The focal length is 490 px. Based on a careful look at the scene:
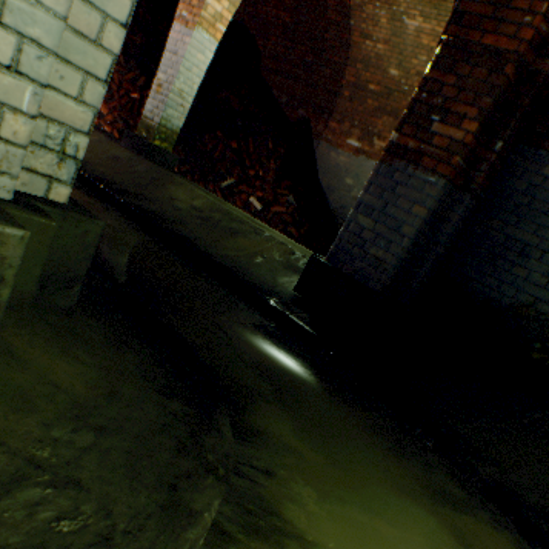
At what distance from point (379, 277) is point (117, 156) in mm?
4524

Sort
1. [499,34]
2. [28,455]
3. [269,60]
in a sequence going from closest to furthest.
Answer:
1. [28,455]
2. [499,34]
3. [269,60]

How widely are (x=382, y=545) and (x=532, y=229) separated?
3588 millimetres

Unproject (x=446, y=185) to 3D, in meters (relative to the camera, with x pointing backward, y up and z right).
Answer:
(-4.48, 0.71, 1.46)

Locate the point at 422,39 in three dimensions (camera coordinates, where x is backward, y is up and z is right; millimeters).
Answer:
(-9950, 4143, 2652)

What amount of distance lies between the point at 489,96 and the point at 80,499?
14.2ft

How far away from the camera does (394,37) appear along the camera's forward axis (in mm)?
10345

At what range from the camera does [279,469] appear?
1950mm

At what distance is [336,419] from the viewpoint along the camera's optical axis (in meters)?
2.79

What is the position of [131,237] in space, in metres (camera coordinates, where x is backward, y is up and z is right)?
(-4.61, 0.30, -1.34)

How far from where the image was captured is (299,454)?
7.10 feet

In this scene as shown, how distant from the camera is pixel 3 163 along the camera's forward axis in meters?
1.52

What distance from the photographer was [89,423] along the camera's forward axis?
1.38 meters

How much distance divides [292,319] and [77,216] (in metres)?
2.50

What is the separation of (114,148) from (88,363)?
6422 millimetres

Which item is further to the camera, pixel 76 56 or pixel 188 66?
pixel 188 66

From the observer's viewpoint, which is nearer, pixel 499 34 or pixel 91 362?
pixel 91 362

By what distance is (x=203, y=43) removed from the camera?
7490mm

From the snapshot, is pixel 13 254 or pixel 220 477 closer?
pixel 13 254

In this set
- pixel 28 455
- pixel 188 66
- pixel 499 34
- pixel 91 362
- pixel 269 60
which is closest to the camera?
pixel 28 455

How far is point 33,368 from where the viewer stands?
145 centimetres

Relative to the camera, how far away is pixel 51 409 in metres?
1.33

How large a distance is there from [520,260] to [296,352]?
230cm
